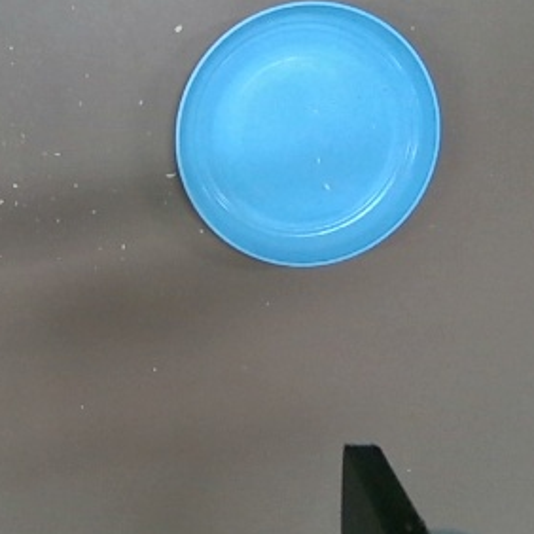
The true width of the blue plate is 19.7 cm.
